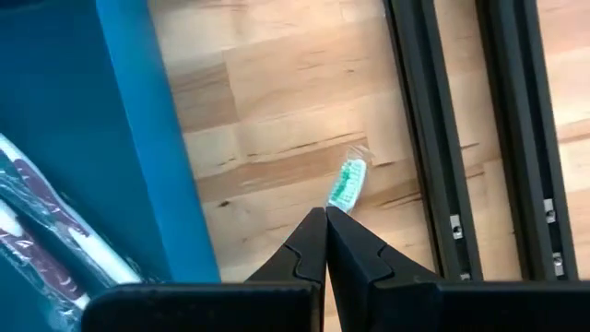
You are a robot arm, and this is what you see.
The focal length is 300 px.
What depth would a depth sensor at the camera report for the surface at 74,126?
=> about 6.8 inches
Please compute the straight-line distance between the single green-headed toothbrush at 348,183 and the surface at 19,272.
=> about 7.8 inches
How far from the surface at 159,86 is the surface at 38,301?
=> about 5.9 inches
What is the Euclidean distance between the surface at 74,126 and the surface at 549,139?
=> about 10.7 inches
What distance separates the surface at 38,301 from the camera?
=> about 7.0 inches
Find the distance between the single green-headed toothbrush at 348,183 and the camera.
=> about 6.6 inches
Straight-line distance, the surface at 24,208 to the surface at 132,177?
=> about 2.5 inches
